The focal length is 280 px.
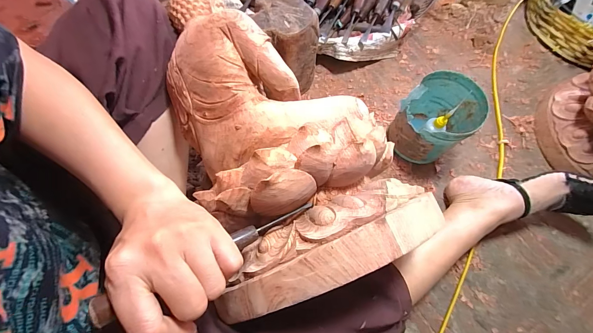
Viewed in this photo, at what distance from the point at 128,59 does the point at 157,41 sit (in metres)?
0.04

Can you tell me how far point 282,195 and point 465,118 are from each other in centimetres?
38.1

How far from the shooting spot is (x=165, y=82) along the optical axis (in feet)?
1.10

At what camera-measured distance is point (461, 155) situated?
517 mm

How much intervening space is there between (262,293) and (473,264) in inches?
15.49

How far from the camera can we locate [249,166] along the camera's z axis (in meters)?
0.24

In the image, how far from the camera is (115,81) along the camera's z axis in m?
0.30

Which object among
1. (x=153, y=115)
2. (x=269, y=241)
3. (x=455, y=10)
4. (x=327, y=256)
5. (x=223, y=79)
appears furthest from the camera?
(x=455, y=10)

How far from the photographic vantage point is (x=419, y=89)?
43.8cm

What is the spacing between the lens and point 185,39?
0.30 m

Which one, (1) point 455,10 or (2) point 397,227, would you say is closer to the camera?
(2) point 397,227

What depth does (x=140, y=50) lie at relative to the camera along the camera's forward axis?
1.027ft

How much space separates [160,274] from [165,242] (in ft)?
0.06

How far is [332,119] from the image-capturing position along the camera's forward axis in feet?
0.93

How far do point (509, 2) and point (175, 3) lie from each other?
728 mm

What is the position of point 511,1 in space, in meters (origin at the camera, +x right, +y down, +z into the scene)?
(0.495, -0.380, 0.652)

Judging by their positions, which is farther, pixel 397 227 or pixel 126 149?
pixel 126 149

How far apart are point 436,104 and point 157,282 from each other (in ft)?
1.64

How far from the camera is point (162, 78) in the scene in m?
0.33

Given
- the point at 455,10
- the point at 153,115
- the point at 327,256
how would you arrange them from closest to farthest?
the point at 327,256 → the point at 153,115 → the point at 455,10

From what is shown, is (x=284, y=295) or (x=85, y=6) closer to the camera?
(x=284, y=295)

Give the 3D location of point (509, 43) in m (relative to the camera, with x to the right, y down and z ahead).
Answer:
(0.458, -0.265, 0.609)

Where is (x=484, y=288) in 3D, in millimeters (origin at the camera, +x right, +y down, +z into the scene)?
(291, 189, 438)
